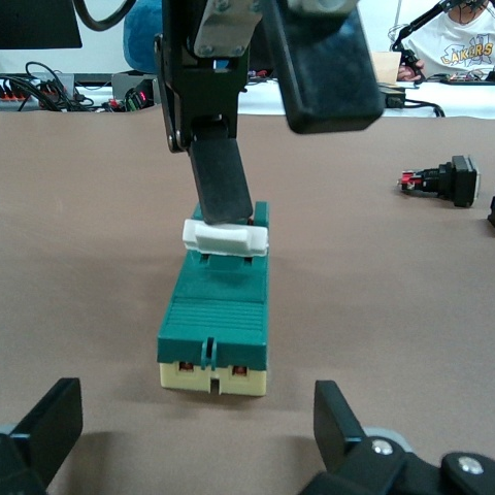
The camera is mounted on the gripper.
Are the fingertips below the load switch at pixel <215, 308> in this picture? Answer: Yes.
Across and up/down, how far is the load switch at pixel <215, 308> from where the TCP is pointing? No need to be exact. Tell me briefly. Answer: 0.01 metres to the right and 0.04 metres up.
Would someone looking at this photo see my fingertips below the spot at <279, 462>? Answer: No.
